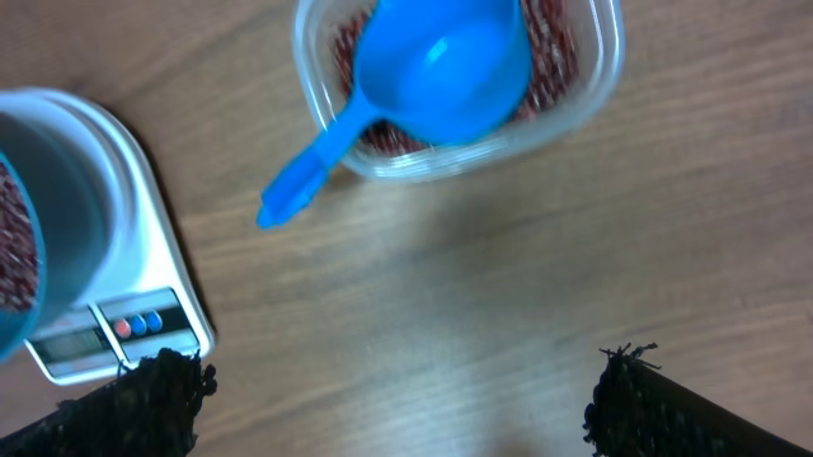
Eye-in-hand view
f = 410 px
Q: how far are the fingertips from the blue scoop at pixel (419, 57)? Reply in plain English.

Distance is 17.6 cm.

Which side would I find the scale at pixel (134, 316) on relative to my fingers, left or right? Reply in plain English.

Pretty sure it's left.

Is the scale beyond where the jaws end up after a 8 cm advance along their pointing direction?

yes

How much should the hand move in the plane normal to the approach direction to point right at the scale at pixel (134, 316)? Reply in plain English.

It's 20.8 cm to the left and 12.2 cm down.

